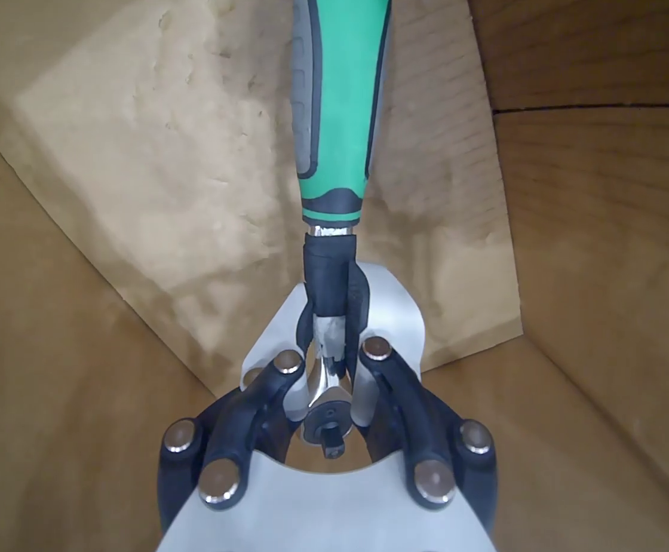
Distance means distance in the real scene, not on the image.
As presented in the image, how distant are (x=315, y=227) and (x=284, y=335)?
0.038 metres

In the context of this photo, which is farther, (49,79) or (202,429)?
(49,79)

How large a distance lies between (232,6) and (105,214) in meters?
0.117

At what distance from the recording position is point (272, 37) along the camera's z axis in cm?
11.9

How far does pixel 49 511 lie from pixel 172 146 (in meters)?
0.154

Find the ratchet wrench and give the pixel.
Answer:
(337, 86)

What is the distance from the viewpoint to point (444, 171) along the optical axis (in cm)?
15.1

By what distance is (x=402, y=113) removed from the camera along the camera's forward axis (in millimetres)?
136

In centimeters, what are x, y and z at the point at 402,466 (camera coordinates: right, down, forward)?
(1.6, 4.5, 6.8)

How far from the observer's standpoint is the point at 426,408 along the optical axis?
7.2 centimetres

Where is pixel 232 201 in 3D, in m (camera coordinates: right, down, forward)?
(-0.054, -0.038, 0.151)

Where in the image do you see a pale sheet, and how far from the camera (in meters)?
(147, 134), 0.133 meters

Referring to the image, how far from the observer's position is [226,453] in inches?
2.60

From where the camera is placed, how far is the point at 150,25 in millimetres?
114

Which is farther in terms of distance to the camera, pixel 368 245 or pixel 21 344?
pixel 368 245

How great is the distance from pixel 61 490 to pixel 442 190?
0.696ft

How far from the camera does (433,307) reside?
7.66 inches

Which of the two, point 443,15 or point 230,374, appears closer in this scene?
point 443,15

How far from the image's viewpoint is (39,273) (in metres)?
0.129
